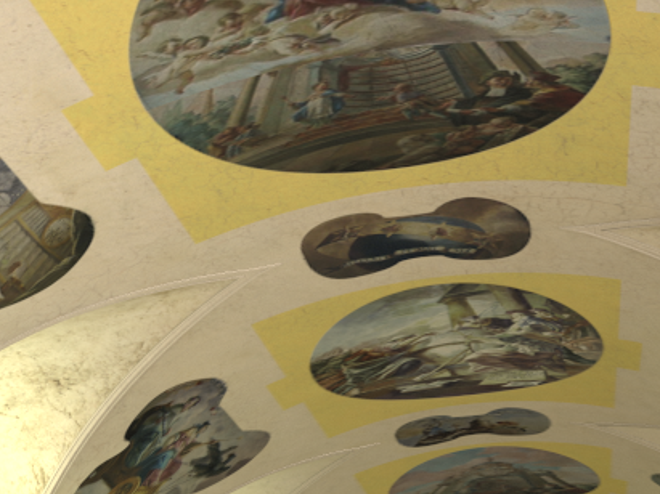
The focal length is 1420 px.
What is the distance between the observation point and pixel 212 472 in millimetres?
20223

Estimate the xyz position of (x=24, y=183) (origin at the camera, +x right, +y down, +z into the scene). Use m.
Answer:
(-2.59, -0.54, 11.98)

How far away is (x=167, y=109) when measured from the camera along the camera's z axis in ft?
39.0

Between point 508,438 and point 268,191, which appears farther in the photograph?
point 508,438

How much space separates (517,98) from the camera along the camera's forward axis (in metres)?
12.4

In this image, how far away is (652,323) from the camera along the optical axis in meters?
17.1

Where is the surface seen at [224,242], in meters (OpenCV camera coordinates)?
(-1.08, -0.04, 14.45)

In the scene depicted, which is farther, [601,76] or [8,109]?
[601,76]

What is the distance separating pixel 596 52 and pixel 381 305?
6.21 metres

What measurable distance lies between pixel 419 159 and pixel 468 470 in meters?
12.7

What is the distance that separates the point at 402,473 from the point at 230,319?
9.21 metres

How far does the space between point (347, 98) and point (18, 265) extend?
3406mm

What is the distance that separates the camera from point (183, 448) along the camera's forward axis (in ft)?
61.8

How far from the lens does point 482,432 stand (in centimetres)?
2285

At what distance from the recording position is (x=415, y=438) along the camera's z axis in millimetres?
22724

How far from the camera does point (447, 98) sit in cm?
1242

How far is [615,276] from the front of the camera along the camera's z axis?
1598cm

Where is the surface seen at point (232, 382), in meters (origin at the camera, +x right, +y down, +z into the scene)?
(-1.24, 1.72, 17.91)

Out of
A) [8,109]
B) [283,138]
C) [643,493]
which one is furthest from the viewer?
[643,493]

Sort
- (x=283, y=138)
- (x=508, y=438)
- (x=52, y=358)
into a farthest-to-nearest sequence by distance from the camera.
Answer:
(x=508, y=438), (x=52, y=358), (x=283, y=138)

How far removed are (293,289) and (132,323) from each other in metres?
1.85

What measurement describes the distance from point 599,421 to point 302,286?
753 cm

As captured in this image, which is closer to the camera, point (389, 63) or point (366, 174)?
point (389, 63)
